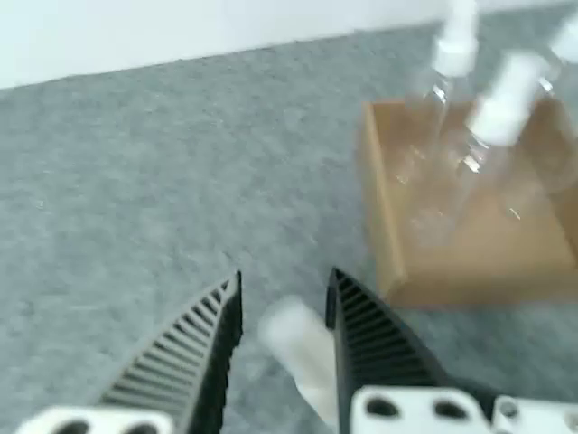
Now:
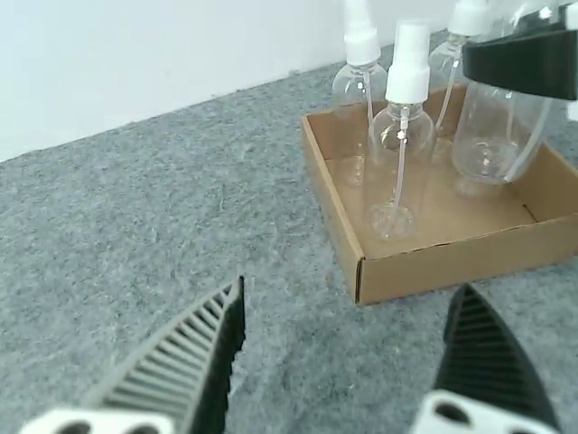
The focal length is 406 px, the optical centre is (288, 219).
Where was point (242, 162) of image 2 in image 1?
[292, 132]
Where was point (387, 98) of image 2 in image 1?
[471, 129]
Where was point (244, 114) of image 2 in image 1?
[299, 73]
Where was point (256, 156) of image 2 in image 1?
[307, 128]
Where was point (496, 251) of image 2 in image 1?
[536, 293]
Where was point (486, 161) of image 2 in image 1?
moved
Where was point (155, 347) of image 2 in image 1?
on the gripper
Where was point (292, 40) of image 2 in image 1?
out of view
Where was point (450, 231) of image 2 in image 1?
[491, 253]
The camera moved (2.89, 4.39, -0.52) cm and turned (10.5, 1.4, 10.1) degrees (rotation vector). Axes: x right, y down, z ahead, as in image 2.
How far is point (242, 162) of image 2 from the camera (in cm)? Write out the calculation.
Same point in image 1: (292, 132)
Lens distortion: small
With the camera's turn undone = (292, 132) rotated by (-10.5, -1.4, -10.1) degrees = (274, 209)
Shift in y = 209 − 162 = 47 px
Pixels from centre = 209 − 219 = -10 px
Depth = (focal length × move down − pixels from centre × move ahead) / shift = (406 × 4.39 − (-10) × (-0.52)) / 47 = (1782.34 − 5.2) / 47 = 1777.14 / 47 = 37.8 cm
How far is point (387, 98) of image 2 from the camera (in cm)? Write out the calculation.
Same point in image 1: (471, 129)
Lens distortion: small
With the camera's turn undone = (471, 129) rotated by (-10.5, -1.4, -10.1) degrees = (443, 177)
Shift in y = 177 − 98 = 79 px
Pixels from centre = 177 − 219 = -42 px
Depth = (focal length × move down − pixels from centre × move ahead) / shift = (406 × 4.39 − (-42) × (-0.52)) / 79 = (1782.34 − 21.84) / 79 = 1760.5 / 79 = 22.3 cm
